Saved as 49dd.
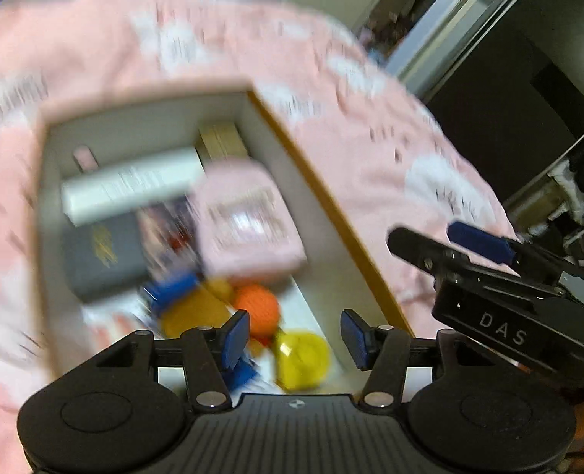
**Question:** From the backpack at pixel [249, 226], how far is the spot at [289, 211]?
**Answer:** 4.0 cm

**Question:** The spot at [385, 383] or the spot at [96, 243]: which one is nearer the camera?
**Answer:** the spot at [385, 383]

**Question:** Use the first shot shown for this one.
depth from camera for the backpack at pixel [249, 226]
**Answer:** 22.9 cm

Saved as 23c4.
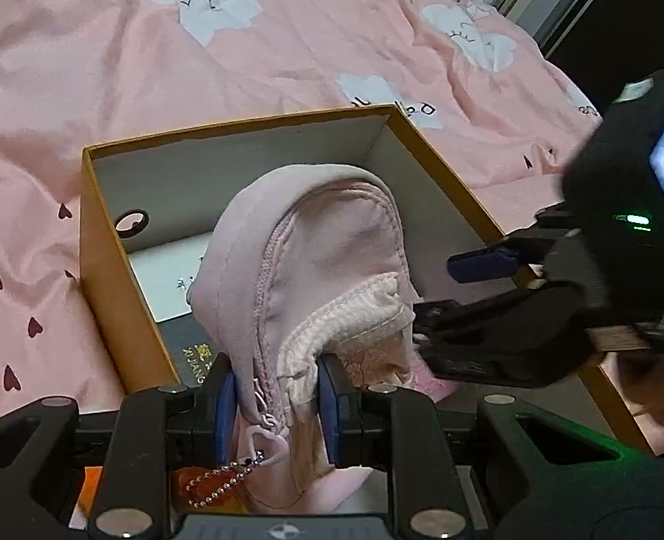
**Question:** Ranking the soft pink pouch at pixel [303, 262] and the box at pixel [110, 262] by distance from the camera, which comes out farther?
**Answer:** the box

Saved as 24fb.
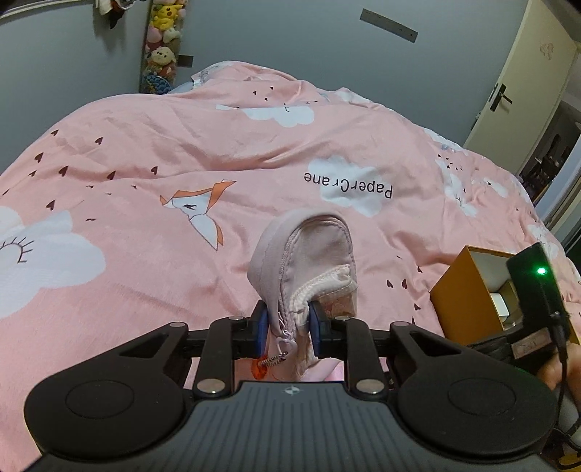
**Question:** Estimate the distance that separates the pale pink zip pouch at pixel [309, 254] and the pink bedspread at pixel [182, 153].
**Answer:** 27.7 cm

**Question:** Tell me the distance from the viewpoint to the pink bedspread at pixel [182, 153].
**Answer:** 32.9 cm

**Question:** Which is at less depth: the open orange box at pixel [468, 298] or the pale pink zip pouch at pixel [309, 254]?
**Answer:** the pale pink zip pouch

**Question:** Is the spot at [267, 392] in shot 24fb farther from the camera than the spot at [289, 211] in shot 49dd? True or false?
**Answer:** false

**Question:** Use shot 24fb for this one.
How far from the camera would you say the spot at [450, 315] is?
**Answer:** 30.9 cm

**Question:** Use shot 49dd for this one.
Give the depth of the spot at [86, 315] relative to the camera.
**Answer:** 18.9 cm

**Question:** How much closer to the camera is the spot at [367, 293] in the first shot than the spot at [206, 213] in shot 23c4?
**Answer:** 11.0 cm

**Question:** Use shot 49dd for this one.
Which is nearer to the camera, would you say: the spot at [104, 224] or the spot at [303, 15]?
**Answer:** the spot at [104, 224]

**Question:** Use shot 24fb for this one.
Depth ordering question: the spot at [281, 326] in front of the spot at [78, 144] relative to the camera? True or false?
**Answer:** true

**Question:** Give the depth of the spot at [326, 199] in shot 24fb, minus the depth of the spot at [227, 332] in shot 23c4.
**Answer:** 29.7 cm

